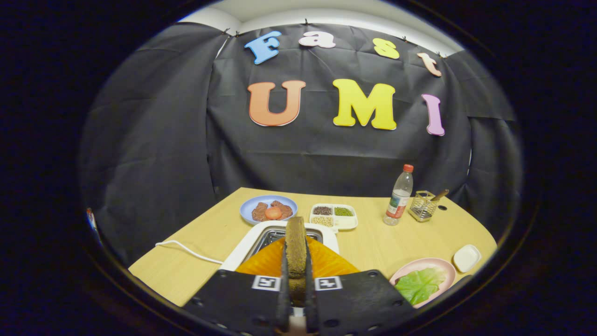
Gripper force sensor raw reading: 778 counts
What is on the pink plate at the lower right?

Green leaves resembling lettuce

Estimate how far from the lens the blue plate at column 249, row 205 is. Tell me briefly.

About 21.0 inches.

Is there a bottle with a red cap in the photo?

Yes, a bottle with a red cap is visible.

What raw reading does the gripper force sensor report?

778 counts

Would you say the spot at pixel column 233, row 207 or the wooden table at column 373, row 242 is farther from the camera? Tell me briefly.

Looks like the spot at pixel column 233, row 207.

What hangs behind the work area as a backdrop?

Black fabric hangs behind the work area.

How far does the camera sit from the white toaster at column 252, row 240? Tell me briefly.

Close to 6.5 inches.

